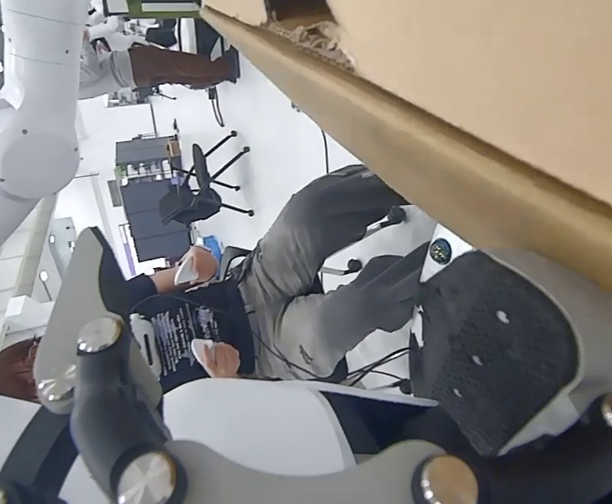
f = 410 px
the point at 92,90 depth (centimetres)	274.4
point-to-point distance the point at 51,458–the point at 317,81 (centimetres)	11.8
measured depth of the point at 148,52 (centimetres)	268.5
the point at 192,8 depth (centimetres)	165.2
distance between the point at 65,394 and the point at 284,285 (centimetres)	98.5
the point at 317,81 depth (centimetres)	12.5
